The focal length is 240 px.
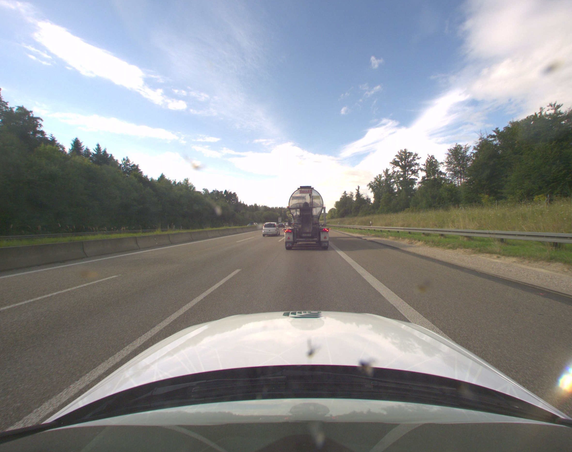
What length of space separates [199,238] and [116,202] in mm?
25033

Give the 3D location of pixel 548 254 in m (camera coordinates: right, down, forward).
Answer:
(7.88, 0.83, 6.62)

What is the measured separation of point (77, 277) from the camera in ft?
24.2

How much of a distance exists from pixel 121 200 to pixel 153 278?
4406cm

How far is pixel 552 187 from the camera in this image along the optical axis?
31571 mm

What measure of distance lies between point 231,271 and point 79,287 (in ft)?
12.0

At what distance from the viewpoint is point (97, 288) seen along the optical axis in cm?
615

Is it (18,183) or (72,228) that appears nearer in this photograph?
(18,183)

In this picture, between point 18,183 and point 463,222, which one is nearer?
point 463,222

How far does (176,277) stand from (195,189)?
70.6 m

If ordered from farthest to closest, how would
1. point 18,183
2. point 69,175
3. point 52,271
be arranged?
point 69,175 → point 18,183 → point 52,271

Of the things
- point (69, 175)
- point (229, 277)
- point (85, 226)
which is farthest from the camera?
point (85, 226)

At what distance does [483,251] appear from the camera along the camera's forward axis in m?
9.03

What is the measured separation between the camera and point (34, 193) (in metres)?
29.0

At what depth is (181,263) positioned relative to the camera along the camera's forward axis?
9229 mm

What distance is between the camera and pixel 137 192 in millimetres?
46126

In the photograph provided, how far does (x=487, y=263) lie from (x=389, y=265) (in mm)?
3122

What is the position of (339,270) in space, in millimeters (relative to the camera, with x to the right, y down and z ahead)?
(1660, 1362, 7206)

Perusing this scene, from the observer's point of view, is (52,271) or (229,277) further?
(52,271)

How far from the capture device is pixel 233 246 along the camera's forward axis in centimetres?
1592

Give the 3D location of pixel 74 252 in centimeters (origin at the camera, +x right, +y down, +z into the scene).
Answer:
(-963, 119, 1139)

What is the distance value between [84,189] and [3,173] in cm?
1225

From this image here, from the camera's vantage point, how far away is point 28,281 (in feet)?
23.2
